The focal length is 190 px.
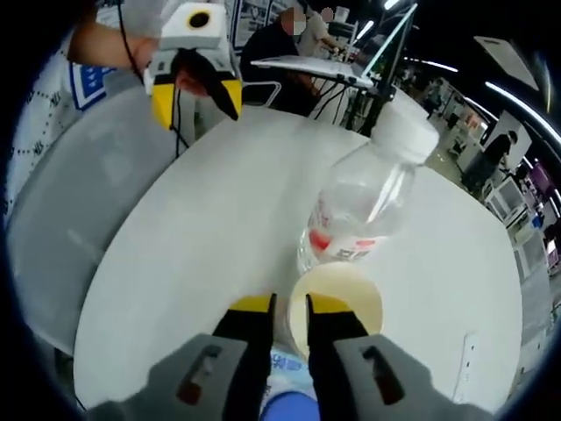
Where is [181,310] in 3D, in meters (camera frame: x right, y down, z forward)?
(-0.111, 0.100, 0.146)

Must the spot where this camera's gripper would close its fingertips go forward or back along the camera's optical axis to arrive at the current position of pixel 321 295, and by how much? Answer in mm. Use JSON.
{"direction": "back", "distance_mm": 23}

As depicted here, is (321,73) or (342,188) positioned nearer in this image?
(342,188)

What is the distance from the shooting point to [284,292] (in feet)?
0.587

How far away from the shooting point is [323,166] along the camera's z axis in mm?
313

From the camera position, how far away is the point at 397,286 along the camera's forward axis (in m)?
0.197

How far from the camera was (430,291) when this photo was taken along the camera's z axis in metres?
0.194

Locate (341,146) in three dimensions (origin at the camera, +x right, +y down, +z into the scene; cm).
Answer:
(11.4, -14.5, 36.8)

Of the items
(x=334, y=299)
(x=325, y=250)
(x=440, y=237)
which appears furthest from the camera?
(x=440, y=237)

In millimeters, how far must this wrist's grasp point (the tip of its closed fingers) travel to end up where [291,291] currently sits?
60

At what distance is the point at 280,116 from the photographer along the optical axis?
0.415 meters

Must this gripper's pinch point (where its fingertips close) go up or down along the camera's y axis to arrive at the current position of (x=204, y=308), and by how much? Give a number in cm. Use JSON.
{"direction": "down", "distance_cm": 4.1}

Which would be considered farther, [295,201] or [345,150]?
[345,150]

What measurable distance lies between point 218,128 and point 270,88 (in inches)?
43.21

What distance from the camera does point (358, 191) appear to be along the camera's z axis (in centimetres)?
9.1

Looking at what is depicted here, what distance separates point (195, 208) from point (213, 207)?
0.081 feet

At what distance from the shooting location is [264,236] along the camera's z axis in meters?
0.215

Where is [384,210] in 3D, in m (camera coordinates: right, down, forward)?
(0.053, -0.001, 0.092)

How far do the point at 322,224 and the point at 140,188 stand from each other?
0.952ft

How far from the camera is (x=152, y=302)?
142 millimetres

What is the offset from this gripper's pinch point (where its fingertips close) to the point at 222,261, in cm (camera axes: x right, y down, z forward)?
(-8.4, -0.2, 6.0)

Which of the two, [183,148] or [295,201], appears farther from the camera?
[183,148]

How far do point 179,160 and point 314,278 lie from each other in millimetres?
297

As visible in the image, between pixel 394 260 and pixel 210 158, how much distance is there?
0.328 meters

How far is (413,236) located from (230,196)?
0.955 feet

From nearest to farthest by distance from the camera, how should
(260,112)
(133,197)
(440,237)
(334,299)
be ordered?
(334,299)
(133,197)
(440,237)
(260,112)

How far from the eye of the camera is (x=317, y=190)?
0.274 m
